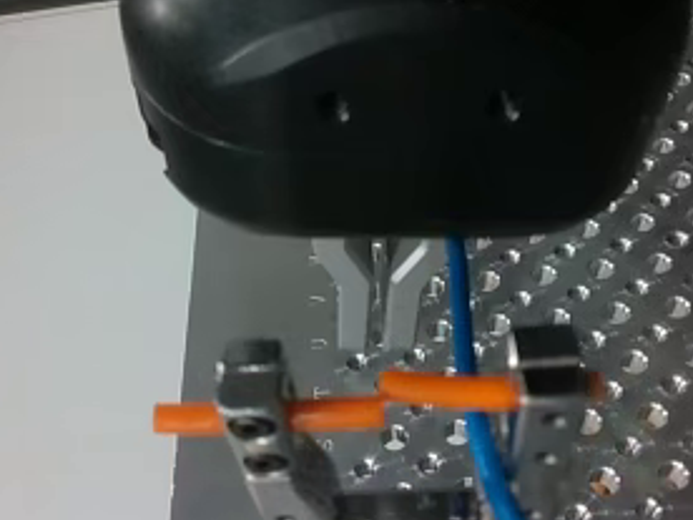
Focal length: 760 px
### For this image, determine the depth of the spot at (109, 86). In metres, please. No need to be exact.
0.42 metres

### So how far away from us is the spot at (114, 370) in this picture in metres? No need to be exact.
0.28 metres

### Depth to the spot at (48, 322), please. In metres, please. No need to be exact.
0.30 metres

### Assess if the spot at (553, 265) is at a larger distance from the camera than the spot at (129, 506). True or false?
True

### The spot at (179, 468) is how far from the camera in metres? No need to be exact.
0.24 metres

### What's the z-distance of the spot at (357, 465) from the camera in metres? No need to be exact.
0.24 metres

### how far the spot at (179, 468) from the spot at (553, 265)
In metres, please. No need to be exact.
0.15 metres

